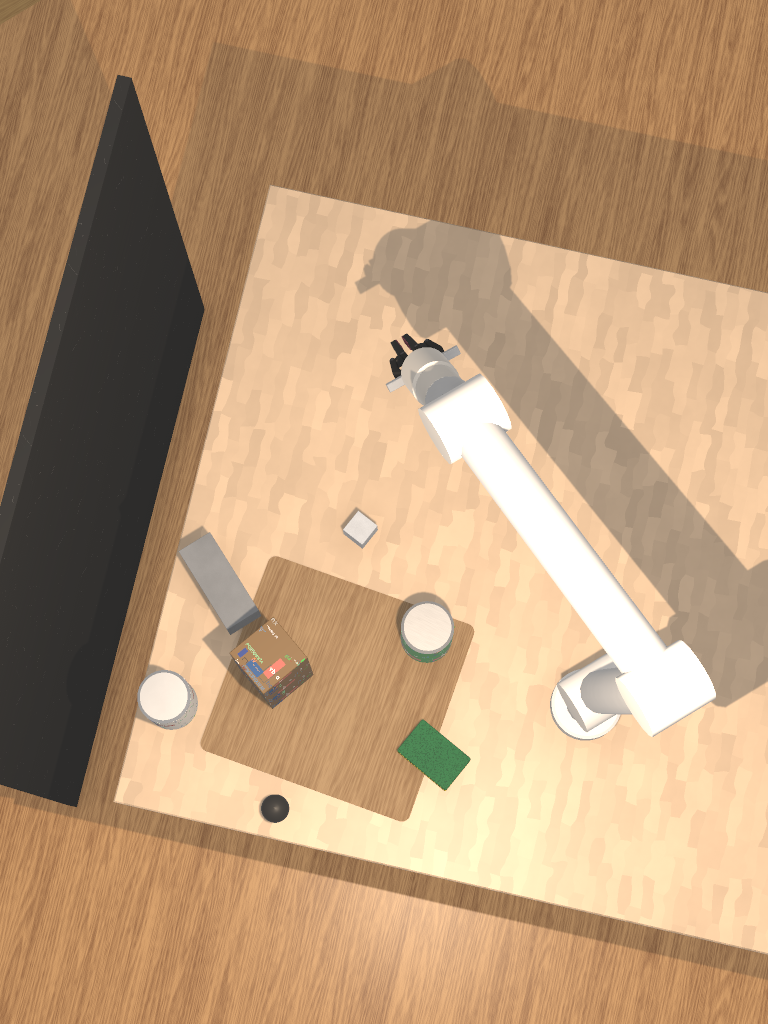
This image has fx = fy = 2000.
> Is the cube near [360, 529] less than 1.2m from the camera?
Nope
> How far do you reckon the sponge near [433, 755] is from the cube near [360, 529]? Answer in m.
0.34m
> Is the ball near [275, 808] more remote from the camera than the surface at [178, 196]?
Nope
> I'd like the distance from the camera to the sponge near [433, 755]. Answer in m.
2.82m
